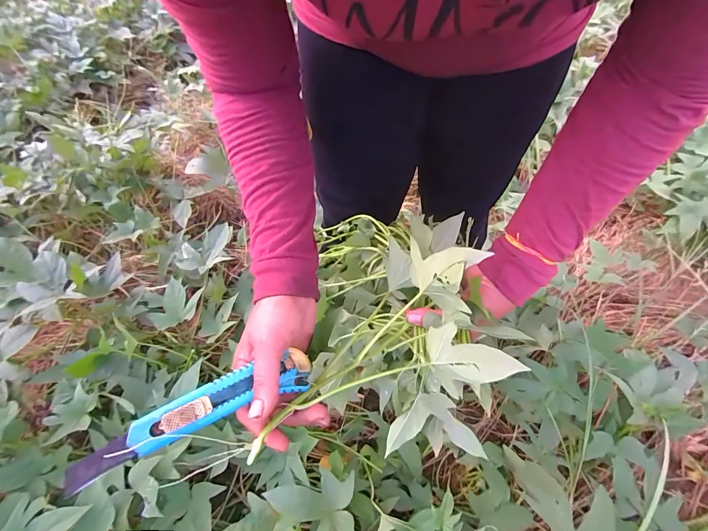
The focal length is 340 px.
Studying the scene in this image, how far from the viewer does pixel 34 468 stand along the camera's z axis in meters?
0.496

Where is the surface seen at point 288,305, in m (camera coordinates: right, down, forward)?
(-0.061, 0.037, 0.312)

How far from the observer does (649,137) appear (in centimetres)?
28.2

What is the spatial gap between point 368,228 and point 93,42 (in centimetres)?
180.9

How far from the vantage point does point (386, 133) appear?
494 mm

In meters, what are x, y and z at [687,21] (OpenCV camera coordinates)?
(0.217, -0.159, 0.218)

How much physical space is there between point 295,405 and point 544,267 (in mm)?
297

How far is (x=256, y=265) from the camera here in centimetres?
33.4

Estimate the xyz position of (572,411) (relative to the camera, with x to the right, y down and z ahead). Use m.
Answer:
(0.371, 0.248, 0.569)

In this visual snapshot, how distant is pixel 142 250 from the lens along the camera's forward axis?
0.971 m

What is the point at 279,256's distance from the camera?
0.324 metres

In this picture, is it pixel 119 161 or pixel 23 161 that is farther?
pixel 23 161

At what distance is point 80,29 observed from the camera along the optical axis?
152.9cm

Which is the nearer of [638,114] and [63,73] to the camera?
[638,114]

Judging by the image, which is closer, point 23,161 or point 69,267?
point 69,267

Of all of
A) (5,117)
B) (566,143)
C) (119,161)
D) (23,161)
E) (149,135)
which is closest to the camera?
(566,143)

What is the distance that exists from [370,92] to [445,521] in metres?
0.612

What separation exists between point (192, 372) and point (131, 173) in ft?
2.096

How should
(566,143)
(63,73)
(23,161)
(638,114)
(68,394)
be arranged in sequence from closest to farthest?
(638,114)
(566,143)
(68,394)
(23,161)
(63,73)

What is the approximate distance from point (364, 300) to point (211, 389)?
0.257 metres

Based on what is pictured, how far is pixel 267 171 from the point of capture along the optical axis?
1.106ft

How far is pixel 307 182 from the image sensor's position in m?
0.367
